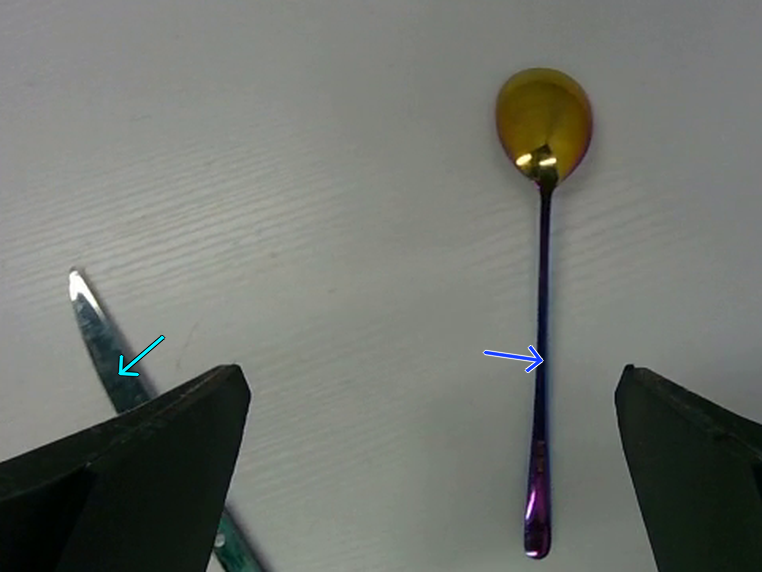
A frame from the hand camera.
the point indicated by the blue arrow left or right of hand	right
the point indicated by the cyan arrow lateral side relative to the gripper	left
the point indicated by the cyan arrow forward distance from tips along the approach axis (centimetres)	7
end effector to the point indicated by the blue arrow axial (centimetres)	7
